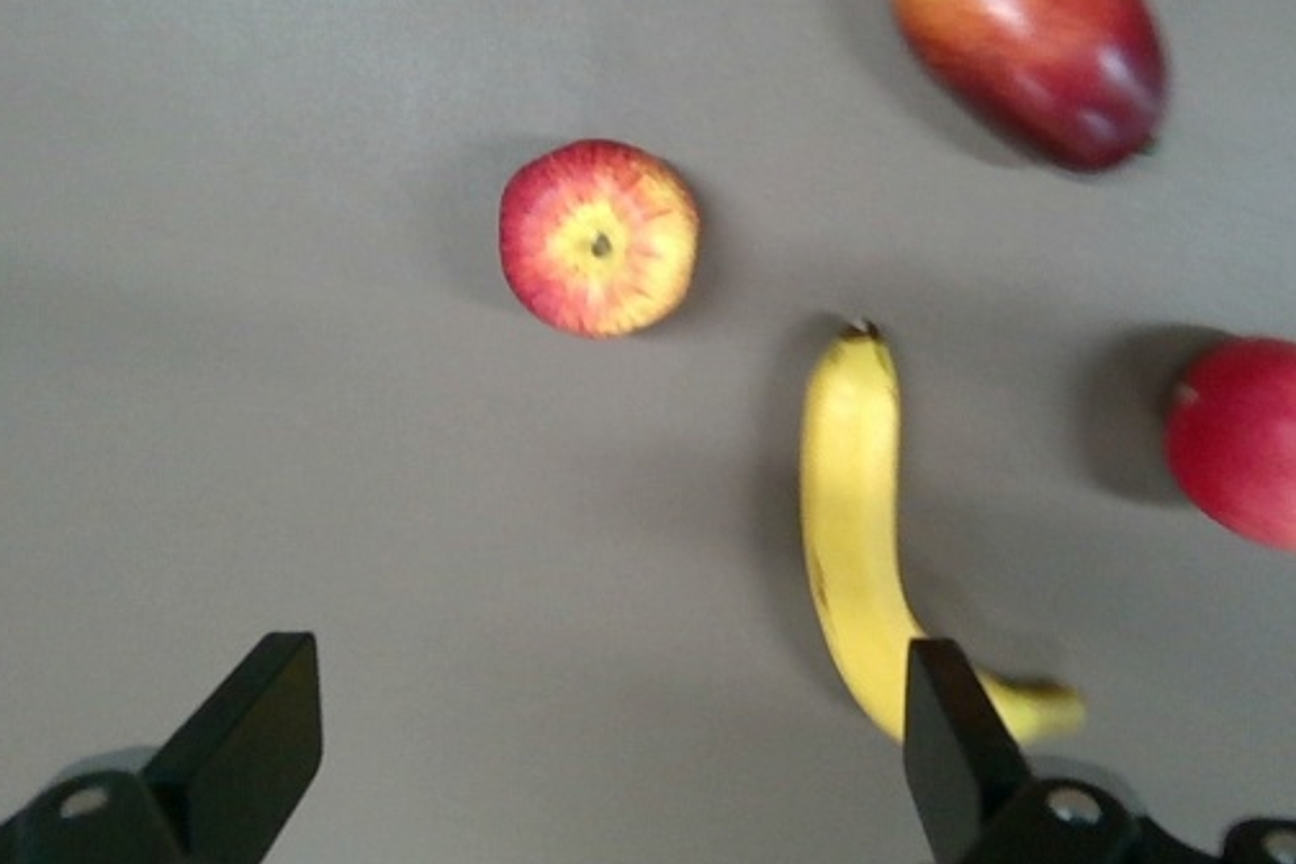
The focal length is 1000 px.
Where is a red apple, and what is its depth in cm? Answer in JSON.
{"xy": [1292, 443], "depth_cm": 33.7}
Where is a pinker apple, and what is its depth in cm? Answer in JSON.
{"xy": [600, 219], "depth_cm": 34.1}
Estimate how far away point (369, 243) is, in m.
0.408
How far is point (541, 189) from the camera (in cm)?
34.1
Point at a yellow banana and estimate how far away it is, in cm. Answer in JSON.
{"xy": [852, 405], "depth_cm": 37.7}
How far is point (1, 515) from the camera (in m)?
0.429
